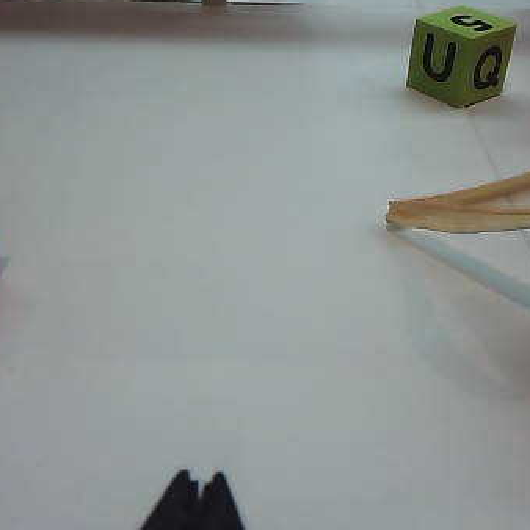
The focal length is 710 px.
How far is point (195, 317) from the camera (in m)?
0.320
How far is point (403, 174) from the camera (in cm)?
43.0
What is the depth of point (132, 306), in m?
0.325
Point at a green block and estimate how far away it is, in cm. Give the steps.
Pixel: (461, 44)
Endpoints: (448, 103), (469, 8)
Span in pixels = √((469 - 448)² + (103 - 8)²) = 97 px
True span ≈ 7.2 cm
Distance = focal length × true span / span in pixels = 710 × 7.2 / 97 = 52.7 cm
